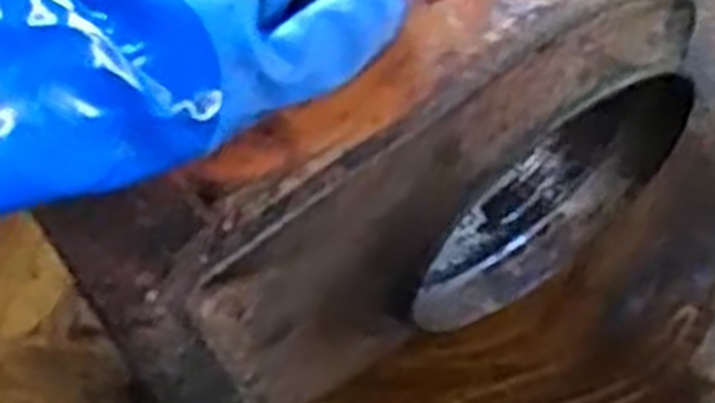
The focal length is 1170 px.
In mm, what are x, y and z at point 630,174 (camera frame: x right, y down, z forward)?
(150, -14, 630)

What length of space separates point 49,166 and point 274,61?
90 millimetres

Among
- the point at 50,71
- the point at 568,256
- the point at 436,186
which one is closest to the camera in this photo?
the point at 50,71

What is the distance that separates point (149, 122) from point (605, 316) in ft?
1.11

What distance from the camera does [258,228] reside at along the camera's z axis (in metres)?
0.44

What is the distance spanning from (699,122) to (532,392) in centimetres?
21.5

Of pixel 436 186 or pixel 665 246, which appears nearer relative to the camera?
pixel 436 186

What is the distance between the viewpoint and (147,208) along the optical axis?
45.2 centimetres

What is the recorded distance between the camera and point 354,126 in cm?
45.5

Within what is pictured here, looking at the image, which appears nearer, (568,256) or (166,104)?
(166,104)

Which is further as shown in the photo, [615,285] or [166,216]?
[615,285]

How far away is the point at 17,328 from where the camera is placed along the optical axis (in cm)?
65.3

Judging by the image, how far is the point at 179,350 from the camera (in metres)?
0.42

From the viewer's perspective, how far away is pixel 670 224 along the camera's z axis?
2.244 feet

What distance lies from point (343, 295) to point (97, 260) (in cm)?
12.9

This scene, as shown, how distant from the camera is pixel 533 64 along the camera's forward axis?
471 millimetres

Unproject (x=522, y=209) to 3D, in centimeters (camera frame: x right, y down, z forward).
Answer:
(9.4, 0.5, 65.9)

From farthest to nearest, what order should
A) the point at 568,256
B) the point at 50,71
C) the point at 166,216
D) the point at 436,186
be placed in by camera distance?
the point at 568,256
the point at 436,186
the point at 166,216
the point at 50,71

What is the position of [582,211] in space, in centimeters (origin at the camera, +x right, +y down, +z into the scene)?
(12.4, 0.6, 63.9)

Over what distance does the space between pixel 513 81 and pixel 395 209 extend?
0.07 m

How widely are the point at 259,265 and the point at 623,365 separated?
0.905 feet

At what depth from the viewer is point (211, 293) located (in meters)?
0.45

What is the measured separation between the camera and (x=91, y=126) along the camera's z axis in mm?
406
